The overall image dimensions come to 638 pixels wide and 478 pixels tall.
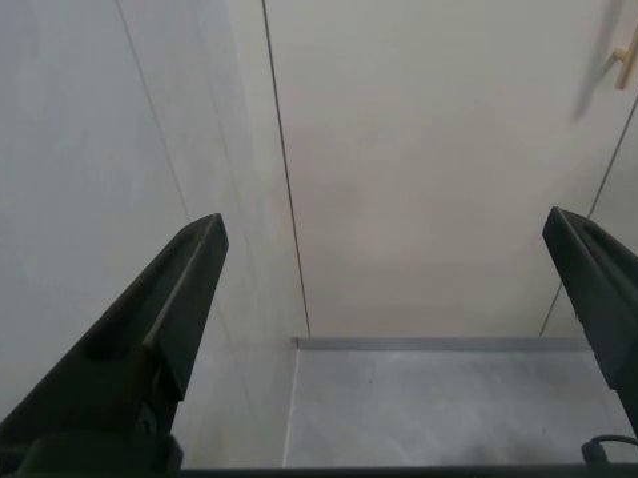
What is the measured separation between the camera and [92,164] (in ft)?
0.682

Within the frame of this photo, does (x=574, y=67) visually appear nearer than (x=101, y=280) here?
No

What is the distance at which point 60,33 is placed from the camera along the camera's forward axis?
18.6cm

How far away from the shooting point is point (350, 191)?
1.735 feet

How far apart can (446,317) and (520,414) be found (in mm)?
218

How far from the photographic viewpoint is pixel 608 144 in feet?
1.535

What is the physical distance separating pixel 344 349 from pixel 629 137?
54.9cm

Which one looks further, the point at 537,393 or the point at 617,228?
the point at 537,393

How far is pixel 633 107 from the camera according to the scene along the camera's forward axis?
0.438 metres

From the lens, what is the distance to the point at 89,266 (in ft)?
0.682

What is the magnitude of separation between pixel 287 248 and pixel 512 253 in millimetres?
313

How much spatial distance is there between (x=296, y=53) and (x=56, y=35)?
10.79 inches

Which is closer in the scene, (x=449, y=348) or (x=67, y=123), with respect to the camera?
(x=67, y=123)

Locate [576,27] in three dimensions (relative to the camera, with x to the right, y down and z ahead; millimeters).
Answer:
(245, -203, 393)

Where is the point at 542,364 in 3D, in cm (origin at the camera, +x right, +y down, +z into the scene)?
(40.9, 23.0, 75.4)

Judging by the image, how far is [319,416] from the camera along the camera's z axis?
717 millimetres

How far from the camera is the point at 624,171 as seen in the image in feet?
1.590

